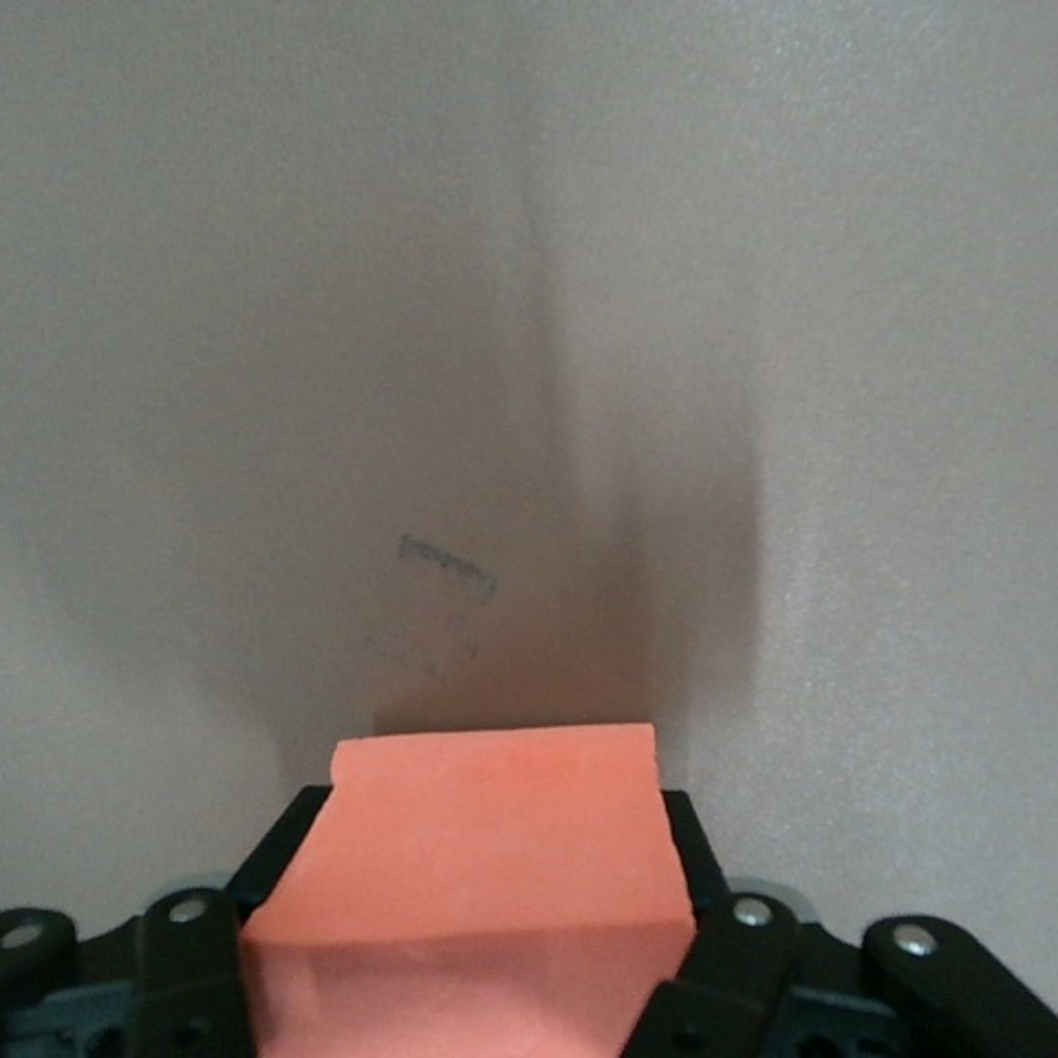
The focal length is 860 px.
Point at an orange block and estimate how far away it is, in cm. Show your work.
Pixel: (483, 891)
Endpoints: (276, 891), (684, 891)
Apparent span = 684 - 276 = 408 px
Actual span ≈ 5.5 cm
Depth = focal length * actual span / apparent span = 860 * 5.5 / 408 = 11.6 cm
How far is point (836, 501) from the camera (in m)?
0.155
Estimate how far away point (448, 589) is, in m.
0.163
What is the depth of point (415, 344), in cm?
15.4
